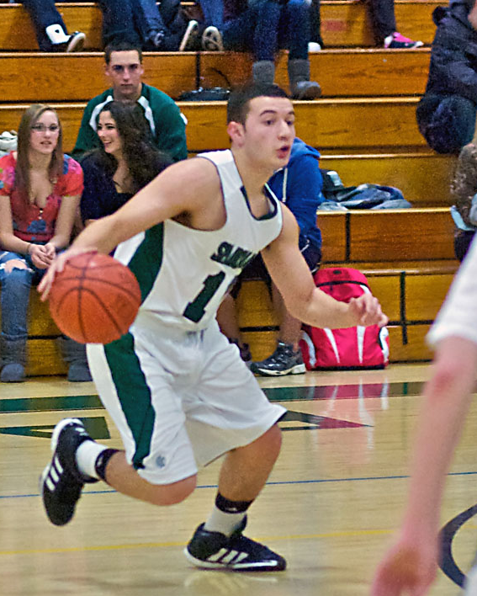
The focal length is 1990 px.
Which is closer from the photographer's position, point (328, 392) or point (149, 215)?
point (149, 215)

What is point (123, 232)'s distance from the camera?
5.10 m

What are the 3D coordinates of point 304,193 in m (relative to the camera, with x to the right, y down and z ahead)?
(0.40, -0.63, 11.94)

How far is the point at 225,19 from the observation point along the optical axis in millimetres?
15560

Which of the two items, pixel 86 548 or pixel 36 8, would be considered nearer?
pixel 86 548

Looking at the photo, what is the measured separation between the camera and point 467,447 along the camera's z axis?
328 inches

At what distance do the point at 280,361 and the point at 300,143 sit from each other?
4.41ft

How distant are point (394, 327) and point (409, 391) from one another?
2105 millimetres

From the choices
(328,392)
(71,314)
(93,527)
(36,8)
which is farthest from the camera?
(36,8)

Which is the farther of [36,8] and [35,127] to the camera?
[36,8]

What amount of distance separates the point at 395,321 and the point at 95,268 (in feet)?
26.3

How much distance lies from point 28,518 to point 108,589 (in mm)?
1370

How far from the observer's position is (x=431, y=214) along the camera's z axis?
1359cm

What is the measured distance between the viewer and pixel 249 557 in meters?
5.59

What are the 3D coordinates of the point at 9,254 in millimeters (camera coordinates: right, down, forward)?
(-1367, -259, 11903)

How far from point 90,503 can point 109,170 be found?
5.19m

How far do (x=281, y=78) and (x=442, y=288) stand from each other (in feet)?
9.89

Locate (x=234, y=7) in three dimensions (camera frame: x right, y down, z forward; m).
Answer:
(-0.03, -2.23, 15.28)

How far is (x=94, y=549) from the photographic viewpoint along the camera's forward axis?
5917mm

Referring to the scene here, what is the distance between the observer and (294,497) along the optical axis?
6921 millimetres

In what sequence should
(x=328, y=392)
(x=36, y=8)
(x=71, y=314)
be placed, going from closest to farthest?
(x=71, y=314)
(x=328, y=392)
(x=36, y=8)

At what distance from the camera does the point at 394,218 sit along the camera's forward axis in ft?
44.2

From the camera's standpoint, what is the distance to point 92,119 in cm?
1226
